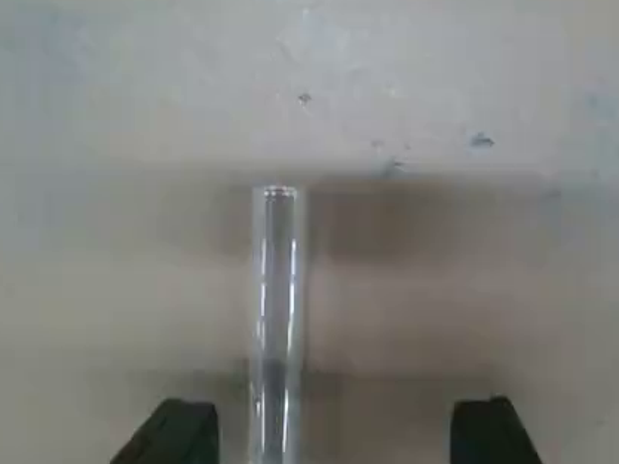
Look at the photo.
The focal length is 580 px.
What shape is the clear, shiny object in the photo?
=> A long, thin cylinder
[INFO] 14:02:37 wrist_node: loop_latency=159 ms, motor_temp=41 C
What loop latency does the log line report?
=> 159 ms
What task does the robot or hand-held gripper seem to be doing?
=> Reaching to grasp a clear tube
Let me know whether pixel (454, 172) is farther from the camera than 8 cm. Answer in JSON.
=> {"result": true}
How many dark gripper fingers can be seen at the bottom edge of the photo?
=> There are two dark gripper fingers.
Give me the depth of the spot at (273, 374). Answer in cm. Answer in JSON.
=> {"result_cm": 21.0}
